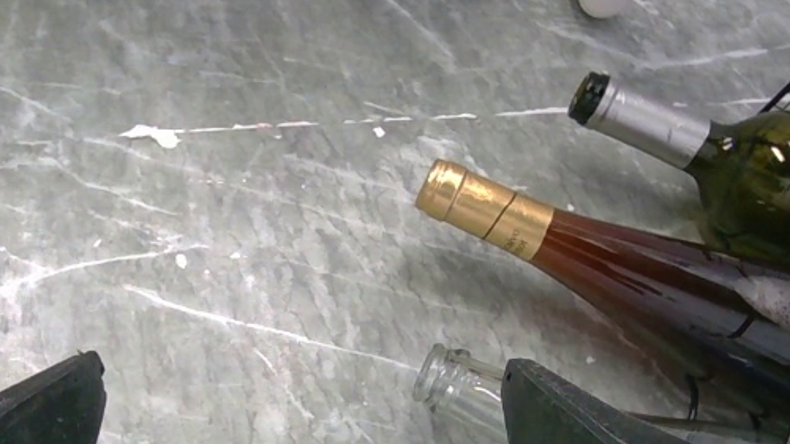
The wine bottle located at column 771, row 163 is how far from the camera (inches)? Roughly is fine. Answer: 14 in
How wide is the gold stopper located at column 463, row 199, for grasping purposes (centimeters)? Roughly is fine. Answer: 3 cm
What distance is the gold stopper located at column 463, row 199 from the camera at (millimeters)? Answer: 329 mm
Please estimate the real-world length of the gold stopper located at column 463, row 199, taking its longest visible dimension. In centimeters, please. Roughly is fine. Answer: 6 cm
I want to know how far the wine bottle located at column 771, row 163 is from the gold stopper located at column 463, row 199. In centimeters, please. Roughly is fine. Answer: 16 cm
